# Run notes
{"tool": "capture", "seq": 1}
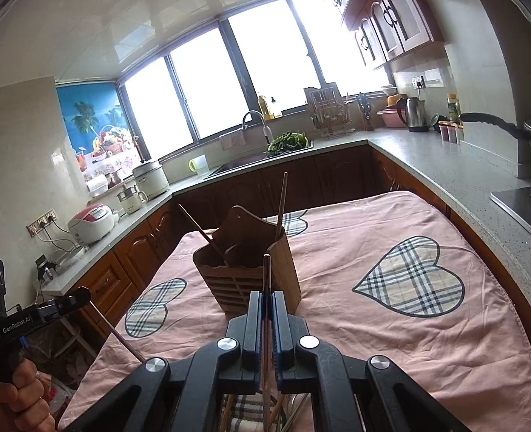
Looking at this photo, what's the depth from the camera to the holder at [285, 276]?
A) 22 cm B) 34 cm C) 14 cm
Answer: B) 34 cm
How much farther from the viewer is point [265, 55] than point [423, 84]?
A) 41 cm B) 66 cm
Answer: B) 66 cm
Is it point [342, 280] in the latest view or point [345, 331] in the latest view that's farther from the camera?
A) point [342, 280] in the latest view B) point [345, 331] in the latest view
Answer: A) point [342, 280] in the latest view
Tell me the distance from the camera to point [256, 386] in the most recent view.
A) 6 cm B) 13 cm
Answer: A) 6 cm
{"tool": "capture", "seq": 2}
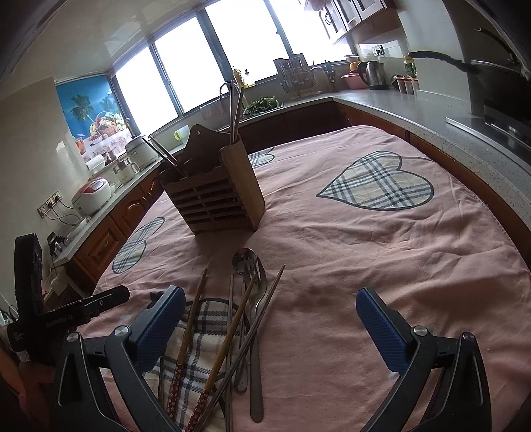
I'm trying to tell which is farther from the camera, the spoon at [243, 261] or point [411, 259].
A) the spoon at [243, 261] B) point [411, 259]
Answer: A) the spoon at [243, 261]
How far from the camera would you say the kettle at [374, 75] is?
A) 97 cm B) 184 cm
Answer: A) 97 cm
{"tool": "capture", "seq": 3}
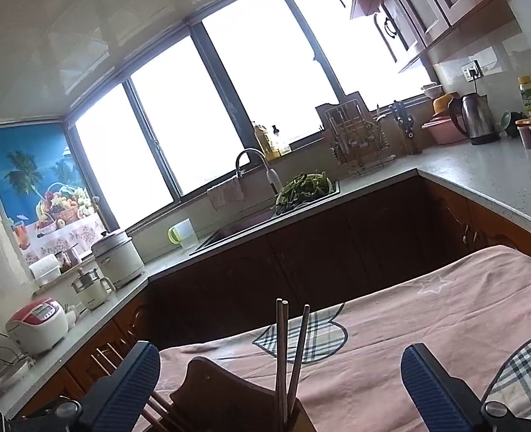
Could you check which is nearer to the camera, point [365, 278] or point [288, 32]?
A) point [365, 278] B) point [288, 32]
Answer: A) point [365, 278]
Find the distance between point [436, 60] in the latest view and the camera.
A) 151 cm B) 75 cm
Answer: A) 151 cm
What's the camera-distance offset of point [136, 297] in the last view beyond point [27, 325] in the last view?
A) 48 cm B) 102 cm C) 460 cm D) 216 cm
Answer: A) 48 cm
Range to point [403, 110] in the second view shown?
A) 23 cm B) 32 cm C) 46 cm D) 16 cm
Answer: C) 46 cm
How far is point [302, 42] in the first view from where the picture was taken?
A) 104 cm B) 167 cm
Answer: B) 167 cm
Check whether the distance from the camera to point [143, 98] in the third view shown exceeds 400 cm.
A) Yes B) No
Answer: B) No
